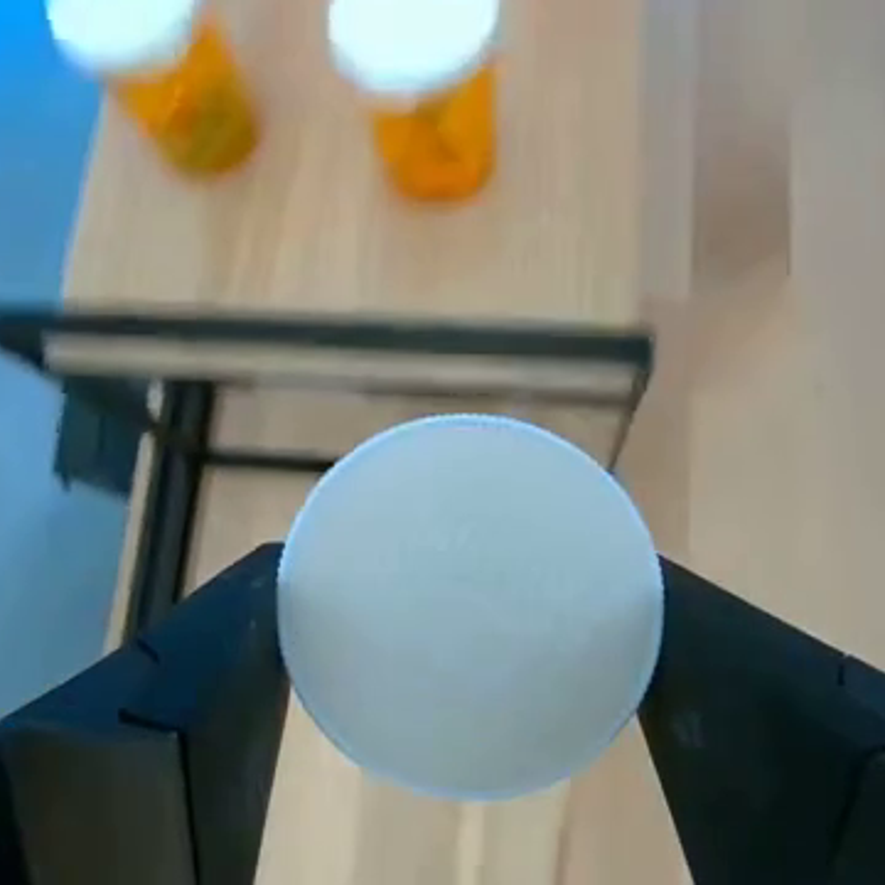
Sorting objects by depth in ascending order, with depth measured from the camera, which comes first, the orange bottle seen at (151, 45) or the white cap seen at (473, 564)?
the white cap
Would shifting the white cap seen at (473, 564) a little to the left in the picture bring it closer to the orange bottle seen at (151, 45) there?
yes
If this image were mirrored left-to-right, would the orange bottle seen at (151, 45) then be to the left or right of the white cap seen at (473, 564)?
right
